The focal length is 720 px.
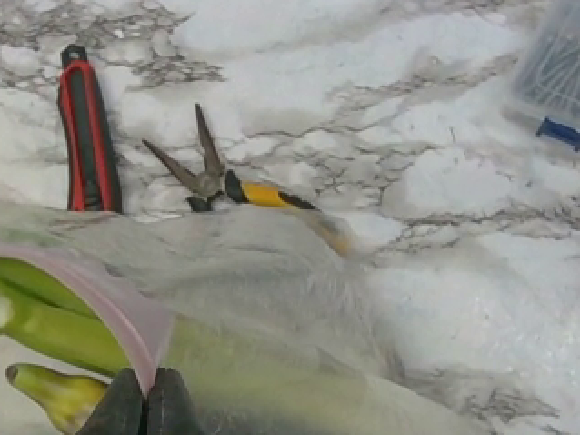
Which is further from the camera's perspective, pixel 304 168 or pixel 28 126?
pixel 28 126

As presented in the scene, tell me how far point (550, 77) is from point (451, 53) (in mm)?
73

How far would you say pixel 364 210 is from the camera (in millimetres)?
485

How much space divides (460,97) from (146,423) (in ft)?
1.383

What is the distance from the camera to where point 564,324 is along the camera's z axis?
1.495ft

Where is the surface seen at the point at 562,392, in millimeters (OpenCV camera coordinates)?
(162, 106, 447)

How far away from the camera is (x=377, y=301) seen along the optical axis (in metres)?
0.471

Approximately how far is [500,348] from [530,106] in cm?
14.5

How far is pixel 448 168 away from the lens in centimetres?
48.4

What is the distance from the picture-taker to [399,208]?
483 mm

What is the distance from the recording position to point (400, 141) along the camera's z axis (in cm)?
49.2

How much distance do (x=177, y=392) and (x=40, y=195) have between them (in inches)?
16.95

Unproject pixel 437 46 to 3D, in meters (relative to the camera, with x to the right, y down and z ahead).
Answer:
(0.095, -0.111, 0.503)

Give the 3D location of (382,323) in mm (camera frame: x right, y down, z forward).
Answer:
(58, 68, 467)

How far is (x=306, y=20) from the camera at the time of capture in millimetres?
518

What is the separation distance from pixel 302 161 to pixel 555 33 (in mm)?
166

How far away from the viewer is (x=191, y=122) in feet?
1.682

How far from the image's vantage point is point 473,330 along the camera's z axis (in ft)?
1.512

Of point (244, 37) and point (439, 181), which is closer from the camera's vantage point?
point (439, 181)

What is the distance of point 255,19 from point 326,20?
5.0cm

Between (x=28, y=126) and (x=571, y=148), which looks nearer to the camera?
(x=571, y=148)
